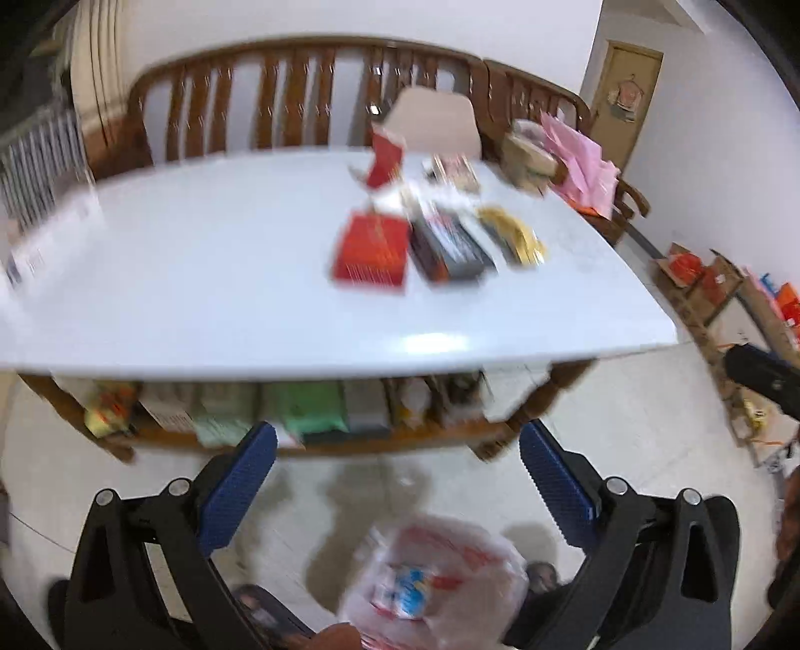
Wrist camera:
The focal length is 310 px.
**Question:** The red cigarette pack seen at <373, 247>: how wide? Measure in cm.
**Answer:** 5 cm.

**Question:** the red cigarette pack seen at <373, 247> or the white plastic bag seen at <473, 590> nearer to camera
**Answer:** The red cigarette pack.

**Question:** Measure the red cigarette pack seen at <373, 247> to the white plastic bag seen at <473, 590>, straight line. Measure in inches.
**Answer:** 22 in.

